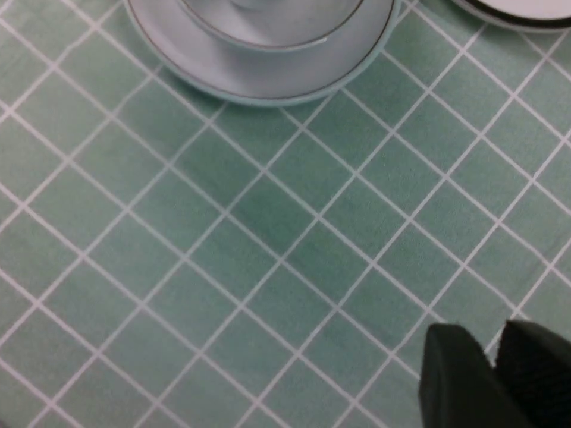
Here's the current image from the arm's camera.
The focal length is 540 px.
Is the surface at column 475, row 38 nearer than 20 cm to the camera or not? No
Is the surface at column 110, row 24 set back farther from the camera than the surface at column 563, row 355? Yes
Estimate, in the real 3D scene, the distance from the surface at column 110, row 24 to the surface at column 475, row 38. Approx. 25 cm
Depth of the surface at column 201, row 326 from the viewer? Approx. 34 cm
does the camera sit more than 80 cm from the surface at column 451, row 19 No
